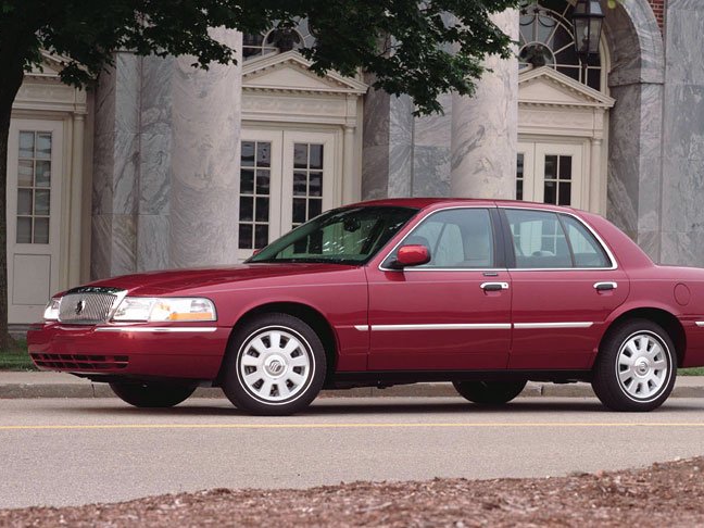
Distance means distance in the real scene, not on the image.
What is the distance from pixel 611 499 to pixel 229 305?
192 inches

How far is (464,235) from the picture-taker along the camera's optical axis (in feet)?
40.3

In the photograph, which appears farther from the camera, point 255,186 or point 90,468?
point 255,186

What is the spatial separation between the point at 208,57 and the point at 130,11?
2163 millimetres

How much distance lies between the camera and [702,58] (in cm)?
2461

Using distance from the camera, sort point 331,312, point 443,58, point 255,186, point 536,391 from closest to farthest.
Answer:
point 331,312 → point 536,391 → point 443,58 → point 255,186

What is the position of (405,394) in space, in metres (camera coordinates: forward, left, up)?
(14.59, -0.46, -1.12)

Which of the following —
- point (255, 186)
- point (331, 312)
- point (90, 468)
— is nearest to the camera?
point (90, 468)

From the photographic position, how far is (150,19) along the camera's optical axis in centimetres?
1708

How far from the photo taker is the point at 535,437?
1049 cm

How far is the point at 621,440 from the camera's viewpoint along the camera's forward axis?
10.4m

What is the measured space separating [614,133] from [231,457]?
1664cm

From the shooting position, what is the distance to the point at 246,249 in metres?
23.3

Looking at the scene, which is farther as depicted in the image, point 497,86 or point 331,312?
point 497,86

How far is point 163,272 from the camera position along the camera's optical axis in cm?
1185

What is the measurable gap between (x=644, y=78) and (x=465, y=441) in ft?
49.3

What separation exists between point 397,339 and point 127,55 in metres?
11.1

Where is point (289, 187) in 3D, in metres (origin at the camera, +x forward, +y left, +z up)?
(23.22, 0.85, 1.04)

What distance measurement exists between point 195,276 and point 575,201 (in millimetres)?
14099

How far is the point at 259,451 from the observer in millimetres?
9398

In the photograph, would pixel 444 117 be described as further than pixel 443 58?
Yes

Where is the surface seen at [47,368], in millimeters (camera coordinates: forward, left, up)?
(11764, 2098, -722)

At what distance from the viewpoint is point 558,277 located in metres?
12.3
